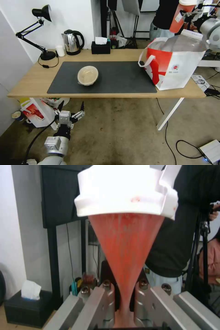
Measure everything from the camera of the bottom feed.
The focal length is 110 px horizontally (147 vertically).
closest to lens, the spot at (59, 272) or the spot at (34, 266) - The spot at (34, 266)
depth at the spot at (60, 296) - 85 centimeters
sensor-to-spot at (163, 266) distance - 79 centimeters
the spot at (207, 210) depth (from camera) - 85 centimeters
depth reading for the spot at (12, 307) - 58 centimeters
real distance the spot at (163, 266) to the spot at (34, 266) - 88 centimeters
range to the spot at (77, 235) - 123 centimeters
